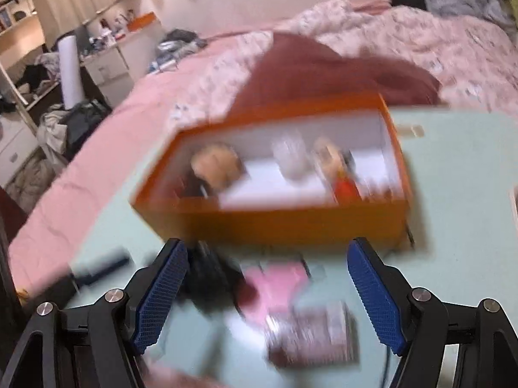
To get the plush toy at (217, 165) over to the orange box at (358, 123), would it have to go right or left in the image? Answer: Right.
Considering only width, is the plush toy narrow enough to pass between fingers opened to 2 cm? Yes or no? Answer: No.
